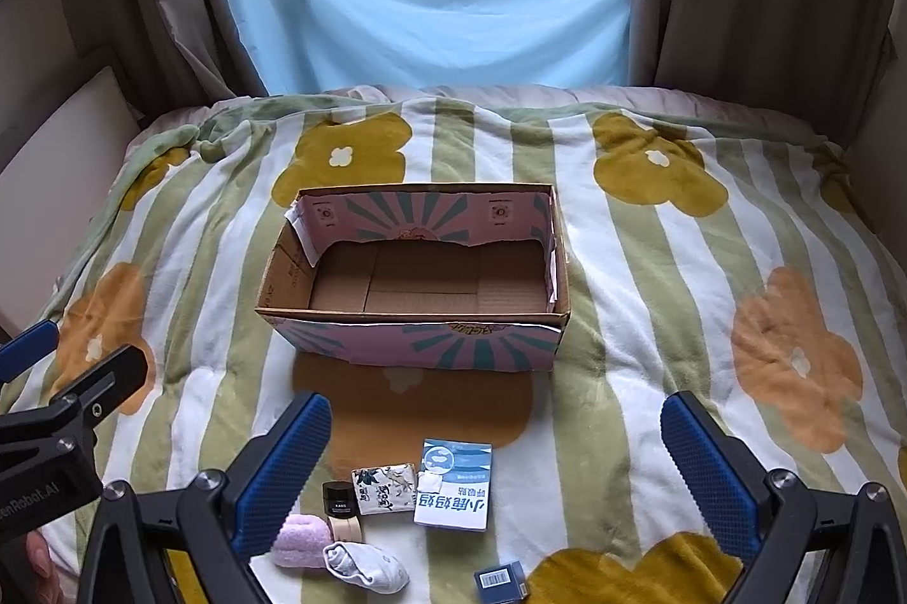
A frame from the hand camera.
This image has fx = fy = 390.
Query: Which one is the better candidate to cover up the other by being placed over it, the cardboard box near column 389, row 273 or the blue-and-white carton near column 453, row 486?
Result: the cardboard box
Query: Claim one: the blue-and-white carton near column 453, row 486 is bigger than the cardboard box near column 389, row 273. Claim two: the cardboard box near column 389, row 273 is bigger than the blue-and-white carton near column 453, row 486. Which claim is true, claim one or claim two?
Result: claim two
